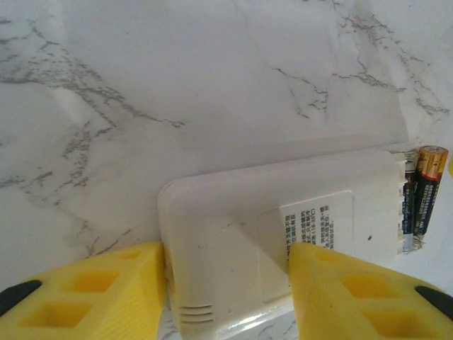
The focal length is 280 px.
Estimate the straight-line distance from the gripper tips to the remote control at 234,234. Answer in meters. The remote control at 234,234 is 0.015 m away.
